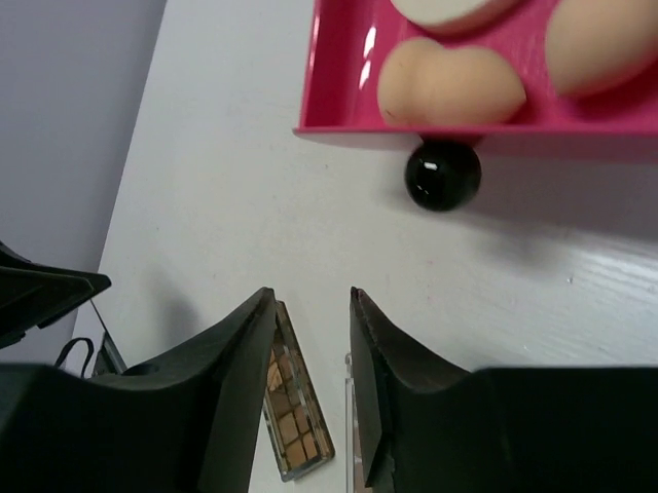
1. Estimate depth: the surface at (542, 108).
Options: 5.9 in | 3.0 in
5.9 in
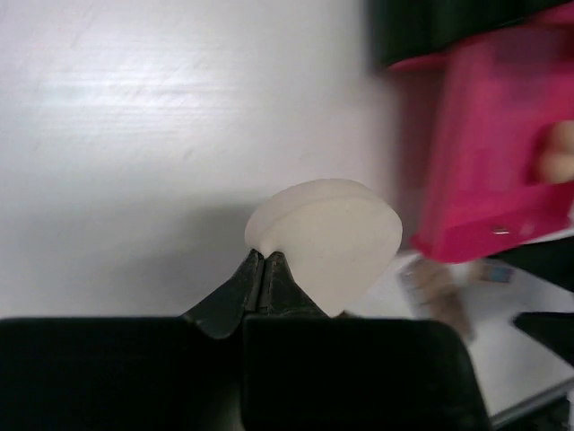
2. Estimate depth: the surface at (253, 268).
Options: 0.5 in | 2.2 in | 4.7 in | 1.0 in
4.7 in
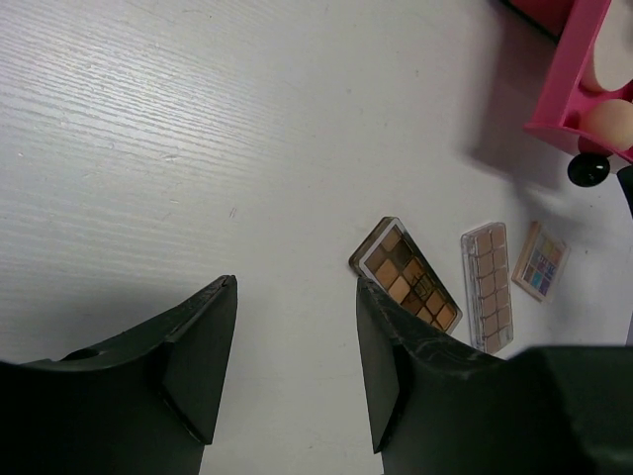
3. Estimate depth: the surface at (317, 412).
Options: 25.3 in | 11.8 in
11.8 in
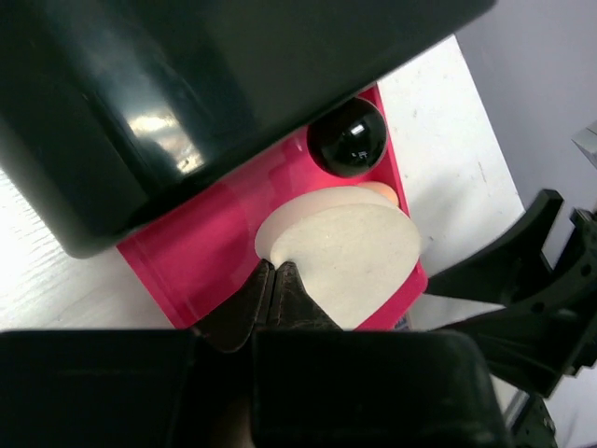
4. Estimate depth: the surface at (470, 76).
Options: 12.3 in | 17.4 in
17.4 in
